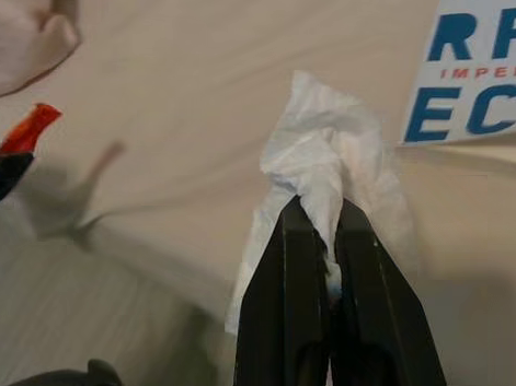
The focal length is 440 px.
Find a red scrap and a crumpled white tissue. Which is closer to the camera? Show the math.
Red scrap: pixel (31, 128), depth ≈ 27.2 cm
Crumpled white tissue: pixel (327, 155), depth ≈ 10.8 cm
Compare the depths: 10.8 < 27.2
Answer: crumpled white tissue
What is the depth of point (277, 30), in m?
0.344
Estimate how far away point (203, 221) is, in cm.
27.6
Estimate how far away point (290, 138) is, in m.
0.119
